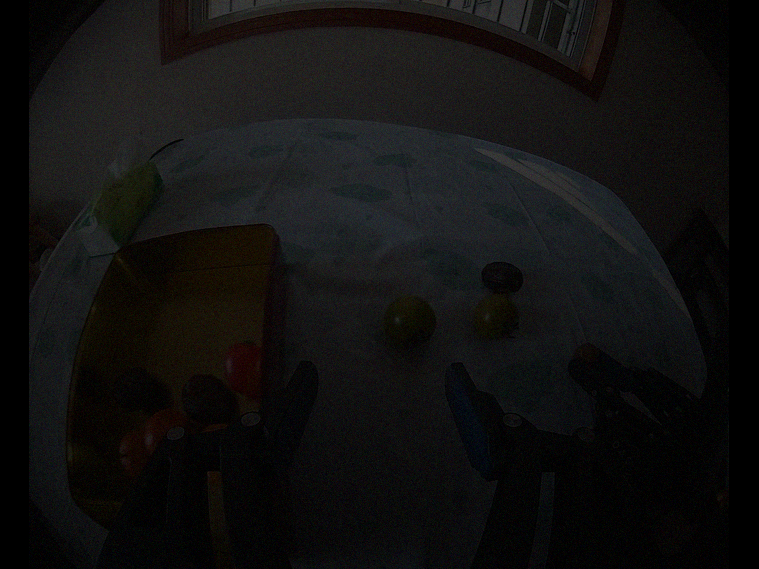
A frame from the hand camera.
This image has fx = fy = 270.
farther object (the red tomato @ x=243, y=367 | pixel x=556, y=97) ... pixel x=556, y=97
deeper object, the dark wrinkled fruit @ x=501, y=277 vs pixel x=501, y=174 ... pixel x=501, y=174
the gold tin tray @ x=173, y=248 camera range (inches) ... 7.1
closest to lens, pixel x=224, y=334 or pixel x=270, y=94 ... pixel x=224, y=334
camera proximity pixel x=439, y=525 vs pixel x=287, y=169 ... pixel x=439, y=525
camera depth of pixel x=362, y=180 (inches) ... 12.3
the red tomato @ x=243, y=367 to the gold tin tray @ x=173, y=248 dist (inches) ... 5.2
